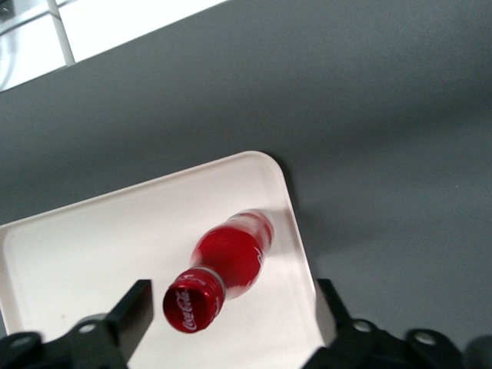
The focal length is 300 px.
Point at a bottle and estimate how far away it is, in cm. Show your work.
Position in the image: (226, 261)
Edge pixels: (193, 251), (246, 291)
Size in pixels = √((246 - 193)² + (291 - 251)²) = 66 px
Physical size ≈ 4.3 cm
Depth = focal length × physical size / size in pixels = 300 × 4.3 / 66 = 19.5 cm
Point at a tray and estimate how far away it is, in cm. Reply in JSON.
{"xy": [71, 259], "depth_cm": 35.4}
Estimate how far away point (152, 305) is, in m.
0.14
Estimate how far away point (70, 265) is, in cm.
35.5
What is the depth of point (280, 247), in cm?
31.7
